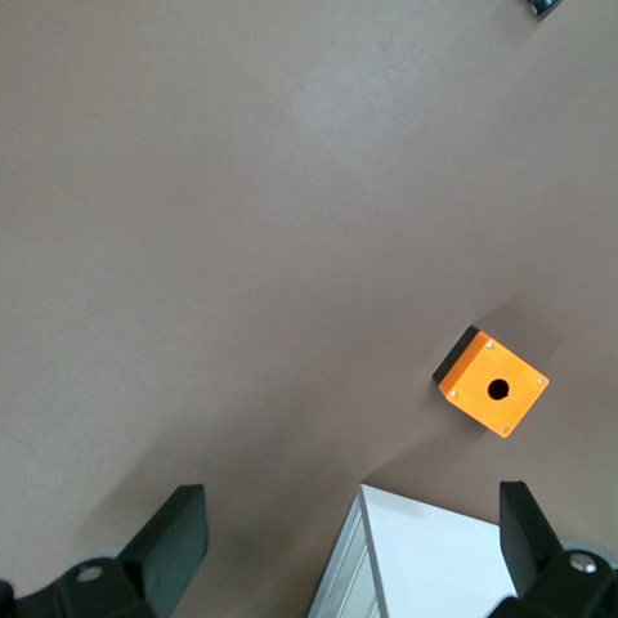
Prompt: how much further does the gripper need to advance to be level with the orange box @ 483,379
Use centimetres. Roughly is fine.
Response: 30cm

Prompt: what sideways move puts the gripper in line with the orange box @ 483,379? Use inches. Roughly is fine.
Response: Right 4in

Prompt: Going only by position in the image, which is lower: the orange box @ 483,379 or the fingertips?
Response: The fingertips

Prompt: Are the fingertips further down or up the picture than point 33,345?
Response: Down

